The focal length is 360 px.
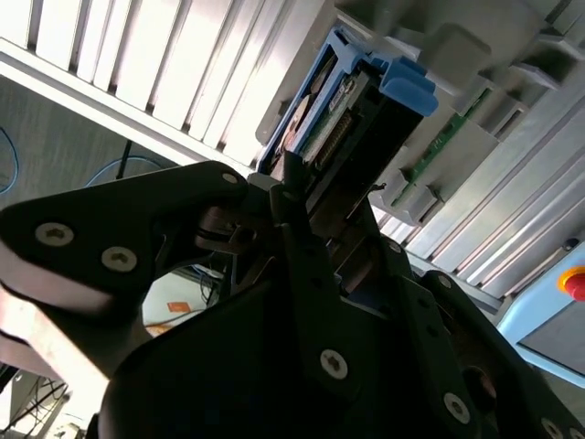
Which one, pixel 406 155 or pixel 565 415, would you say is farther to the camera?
pixel 406 155

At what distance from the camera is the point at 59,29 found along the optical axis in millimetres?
331

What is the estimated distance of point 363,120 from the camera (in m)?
0.119

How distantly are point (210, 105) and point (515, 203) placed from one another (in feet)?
1.106

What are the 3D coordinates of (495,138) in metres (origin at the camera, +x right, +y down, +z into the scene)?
(0.186, -0.072, 0.326)

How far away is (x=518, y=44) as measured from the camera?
1.003 feet

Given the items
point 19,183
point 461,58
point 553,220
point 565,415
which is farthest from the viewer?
point 19,183

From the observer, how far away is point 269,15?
0.314 metres

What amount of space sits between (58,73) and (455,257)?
1.548 ft

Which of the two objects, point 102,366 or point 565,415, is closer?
point 102,366

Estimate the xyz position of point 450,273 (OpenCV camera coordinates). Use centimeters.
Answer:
(19.6, 6.9, 44.5)

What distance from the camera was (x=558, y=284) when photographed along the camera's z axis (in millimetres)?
386

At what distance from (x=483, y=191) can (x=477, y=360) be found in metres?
0.330

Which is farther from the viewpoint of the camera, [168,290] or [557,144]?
[168,290]

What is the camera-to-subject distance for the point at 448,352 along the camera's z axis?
81mm

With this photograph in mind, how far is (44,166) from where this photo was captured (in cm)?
134.9

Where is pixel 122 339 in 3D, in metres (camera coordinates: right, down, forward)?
(-0.031, 0.023, 0.067)

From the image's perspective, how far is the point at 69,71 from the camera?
352 millimetres

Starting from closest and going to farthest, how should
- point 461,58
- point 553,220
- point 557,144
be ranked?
point 461,58 < point 557,144 < point 553,220

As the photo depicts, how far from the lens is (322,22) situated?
310 mm

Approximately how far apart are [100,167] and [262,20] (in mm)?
1226

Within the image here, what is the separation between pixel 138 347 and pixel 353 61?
0.132 metres

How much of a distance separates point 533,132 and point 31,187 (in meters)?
1.633
